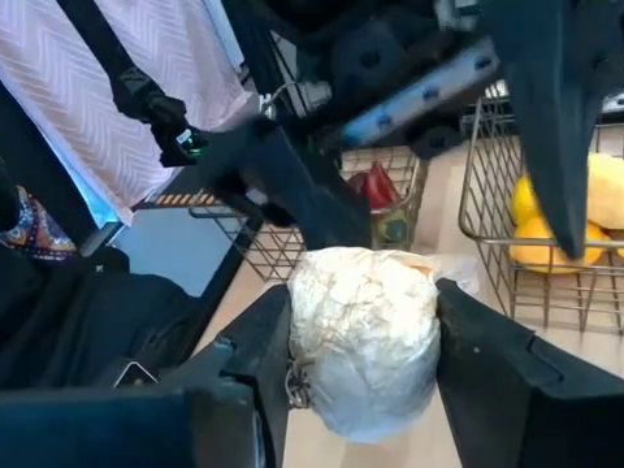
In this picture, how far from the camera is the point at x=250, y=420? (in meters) 0.064 m
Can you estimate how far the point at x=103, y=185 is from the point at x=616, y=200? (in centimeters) 237.0 cm
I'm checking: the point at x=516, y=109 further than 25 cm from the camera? no
